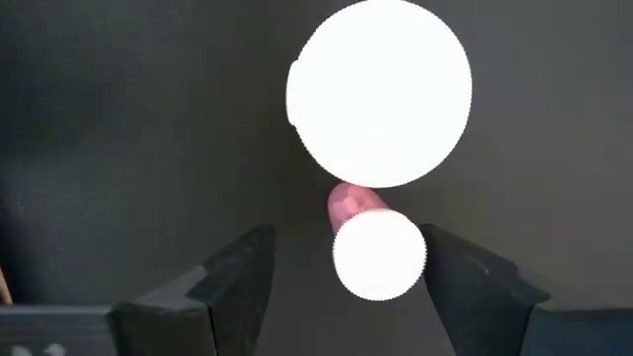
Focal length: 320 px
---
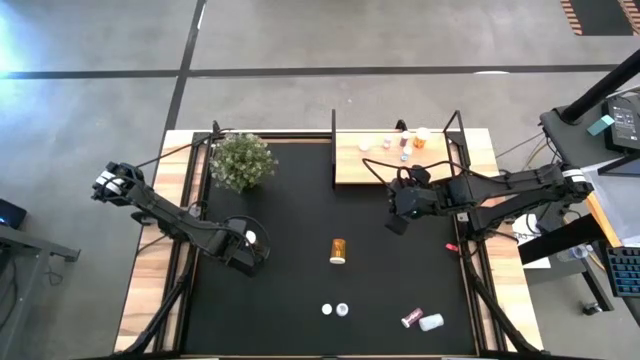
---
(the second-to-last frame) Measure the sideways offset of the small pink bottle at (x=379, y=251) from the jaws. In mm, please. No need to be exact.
right by 6 millimetres
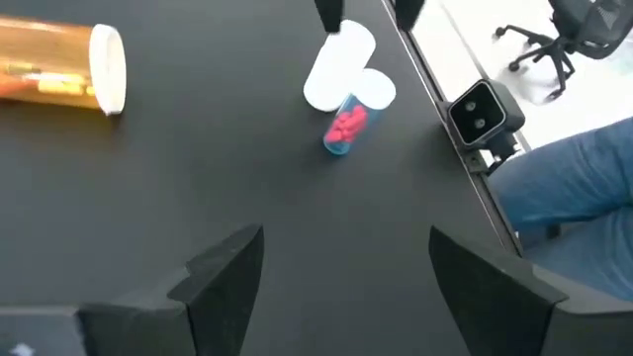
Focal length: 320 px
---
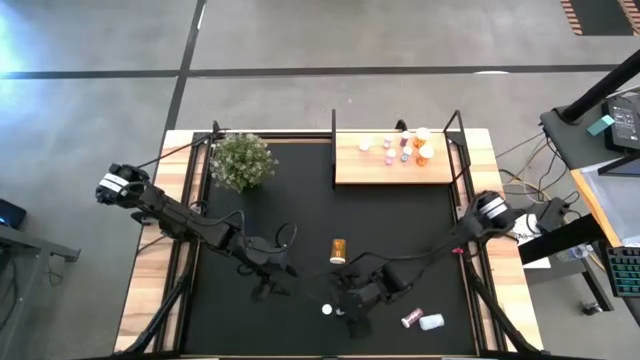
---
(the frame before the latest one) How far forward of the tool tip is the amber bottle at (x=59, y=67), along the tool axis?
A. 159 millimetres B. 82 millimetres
B.
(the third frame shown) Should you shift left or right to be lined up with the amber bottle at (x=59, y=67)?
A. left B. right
A.
